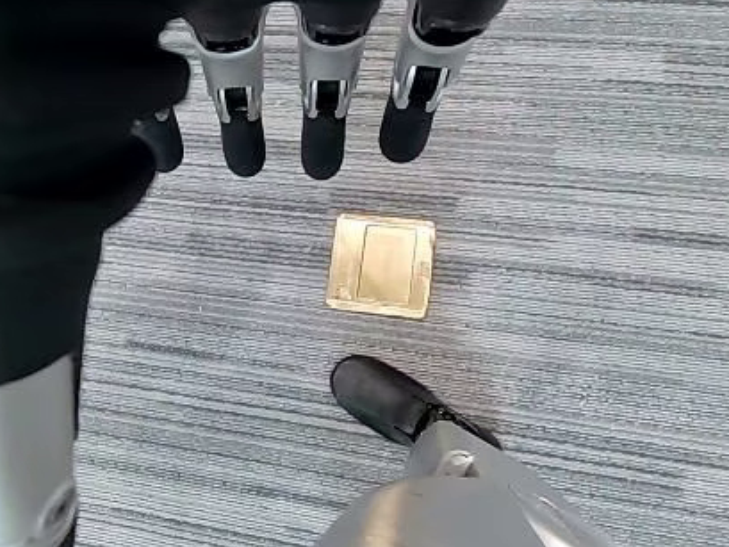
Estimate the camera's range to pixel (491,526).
21.9 cm
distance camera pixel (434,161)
61.5 cm
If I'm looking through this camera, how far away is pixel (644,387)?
59.4 cm
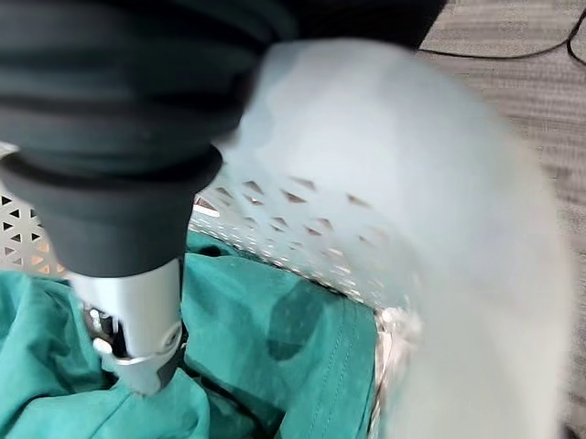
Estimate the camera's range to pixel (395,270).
9.3 cm
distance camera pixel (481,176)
4.9 cm
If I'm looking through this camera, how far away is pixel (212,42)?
4.7 cm
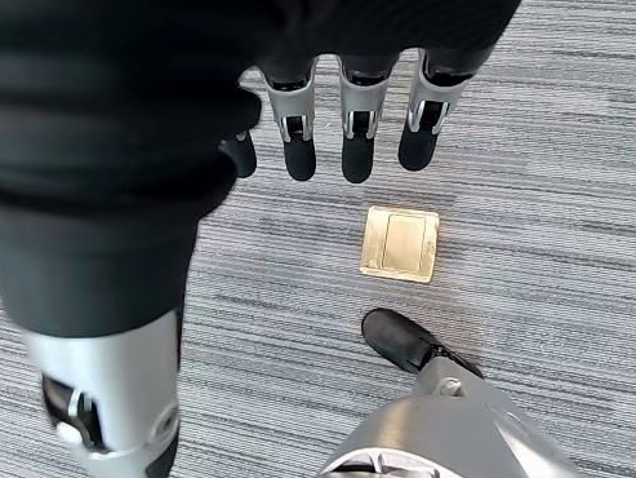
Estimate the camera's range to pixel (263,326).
60.0 cm
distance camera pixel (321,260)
60.5 cm
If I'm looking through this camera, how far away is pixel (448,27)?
8.7 cm
